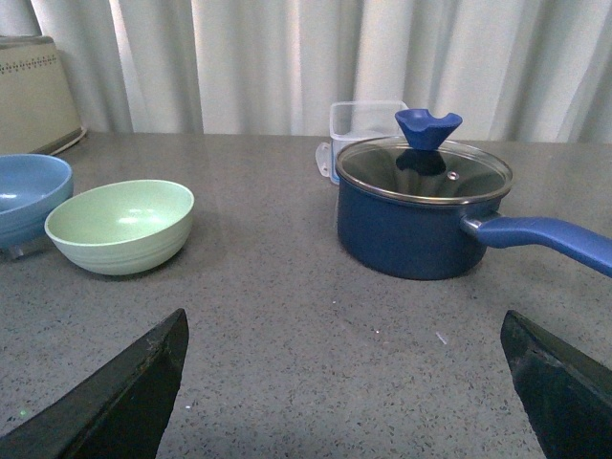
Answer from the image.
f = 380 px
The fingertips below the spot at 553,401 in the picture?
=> no
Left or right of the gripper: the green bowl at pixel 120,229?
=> left
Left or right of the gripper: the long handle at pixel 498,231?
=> right
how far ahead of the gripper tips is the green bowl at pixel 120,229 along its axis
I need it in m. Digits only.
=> 0.294
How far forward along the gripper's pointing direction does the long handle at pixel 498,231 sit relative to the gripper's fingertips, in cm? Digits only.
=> 18.2
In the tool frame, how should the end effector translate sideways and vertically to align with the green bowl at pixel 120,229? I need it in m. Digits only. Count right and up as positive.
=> -0.218, -0.138
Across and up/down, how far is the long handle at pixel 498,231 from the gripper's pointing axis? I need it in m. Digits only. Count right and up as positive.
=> 0.141, -0.077
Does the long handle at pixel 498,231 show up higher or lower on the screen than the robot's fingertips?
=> higher
